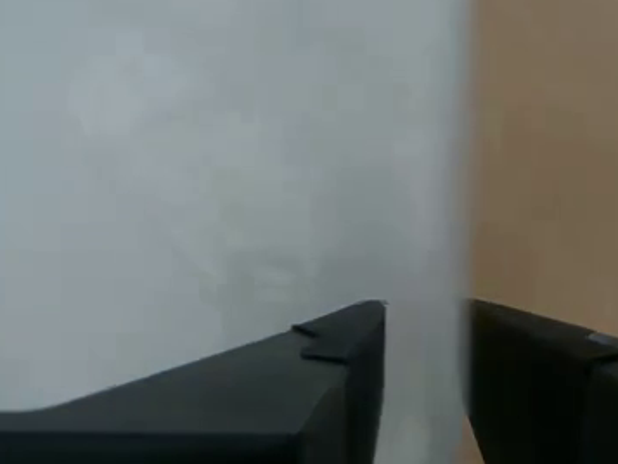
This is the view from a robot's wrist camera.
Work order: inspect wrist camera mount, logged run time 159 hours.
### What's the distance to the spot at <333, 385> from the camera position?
5.7 cm.

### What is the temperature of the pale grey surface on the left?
Can't tell from the photo.

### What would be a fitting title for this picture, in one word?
Gripper

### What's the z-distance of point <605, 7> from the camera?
11.3 cm.

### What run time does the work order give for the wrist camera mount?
159 hours

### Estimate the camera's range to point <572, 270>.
11.5 cm.

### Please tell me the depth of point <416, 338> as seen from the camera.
12.3 cm.

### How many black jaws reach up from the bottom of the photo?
There are two black jaws.

